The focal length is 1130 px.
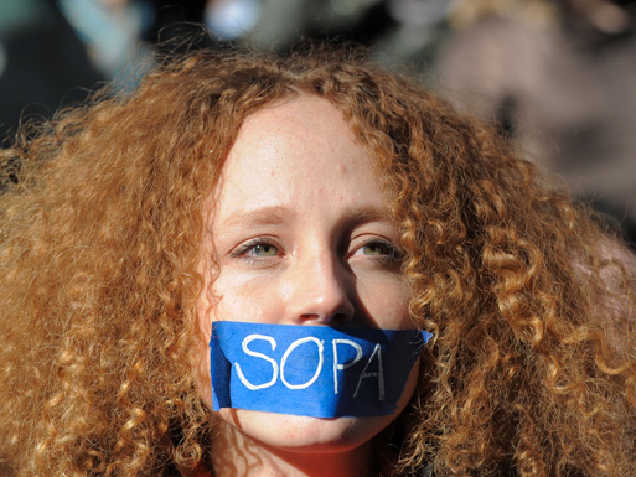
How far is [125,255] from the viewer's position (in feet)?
5.84

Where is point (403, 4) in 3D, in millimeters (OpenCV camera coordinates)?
(360, -987, 4756)

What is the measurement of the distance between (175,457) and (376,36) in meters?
3.28

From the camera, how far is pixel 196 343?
1.70m

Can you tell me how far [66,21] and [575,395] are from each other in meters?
2.93

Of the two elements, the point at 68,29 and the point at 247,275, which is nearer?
the point at 247,275

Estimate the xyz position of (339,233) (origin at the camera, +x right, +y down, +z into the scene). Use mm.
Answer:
(31, -7, 1654)

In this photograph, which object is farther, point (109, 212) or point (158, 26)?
point (158, 26)

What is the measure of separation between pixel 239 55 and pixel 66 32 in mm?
2329

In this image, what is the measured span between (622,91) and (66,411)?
2751 mm

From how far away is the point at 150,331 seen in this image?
175 cm

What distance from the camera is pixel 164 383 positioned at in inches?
68.5

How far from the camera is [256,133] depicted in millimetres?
1709

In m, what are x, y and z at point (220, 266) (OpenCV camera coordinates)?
(-0.14, 0.04, 1.68)

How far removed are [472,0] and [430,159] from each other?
8.41 ft

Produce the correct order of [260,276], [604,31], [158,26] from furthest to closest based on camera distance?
[158,26] > [604,31] > [260,276]

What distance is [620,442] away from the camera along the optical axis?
185cm

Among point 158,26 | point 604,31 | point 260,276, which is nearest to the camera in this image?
point 260,276

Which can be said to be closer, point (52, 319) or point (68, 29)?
point (52, 319)

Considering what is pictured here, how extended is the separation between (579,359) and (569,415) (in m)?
0.09

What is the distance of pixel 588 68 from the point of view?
392 cm

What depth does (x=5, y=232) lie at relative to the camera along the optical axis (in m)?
1.95

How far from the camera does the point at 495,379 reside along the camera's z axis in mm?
1835
